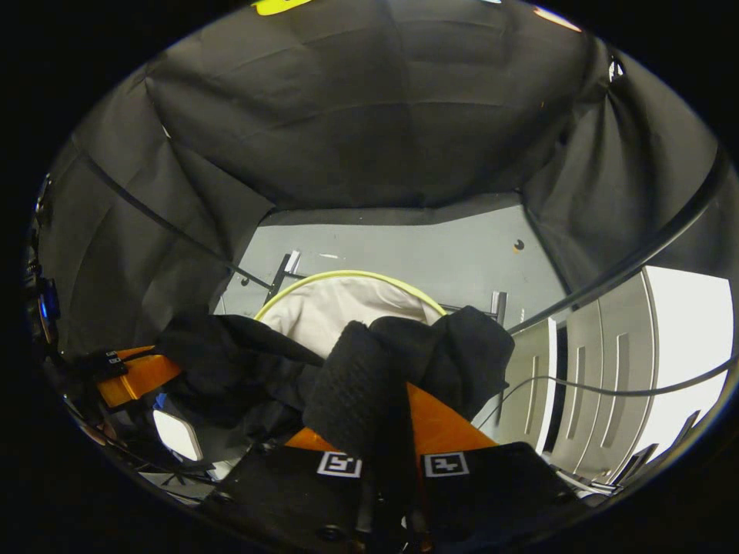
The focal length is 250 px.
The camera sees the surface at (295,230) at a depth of 99.9 centimeters.
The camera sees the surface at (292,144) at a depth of 68.5 centimeters.
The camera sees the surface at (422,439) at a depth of 7.5 centimeters.
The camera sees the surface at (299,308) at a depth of 43.0 centimeters.
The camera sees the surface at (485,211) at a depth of 91.3 centimeters.
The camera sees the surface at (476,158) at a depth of 70.5 centimeters.
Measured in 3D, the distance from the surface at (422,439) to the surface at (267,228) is 112.8 centimeters.
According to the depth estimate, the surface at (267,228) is 103.9 centimeters from the camera.
